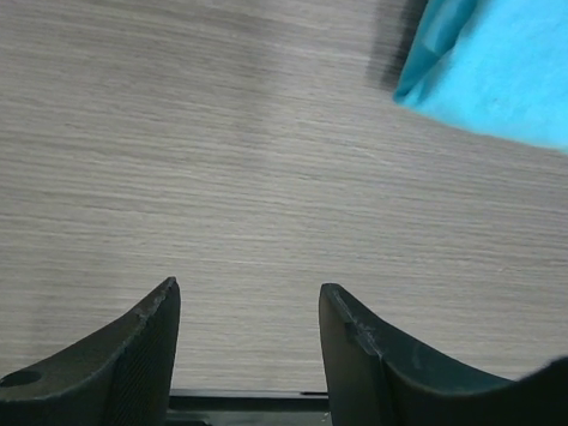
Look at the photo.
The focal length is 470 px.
Would the gripper still be short of the turquoise cloth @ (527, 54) after advancing 0.04 m in the direction it points? Answer in JSON.
=> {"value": true}
How much lateral travel brings the tool tip in line with the turquoise cloth (metres)? Round it. Answer in JSON. Count right as positive.
=> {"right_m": 0.11}
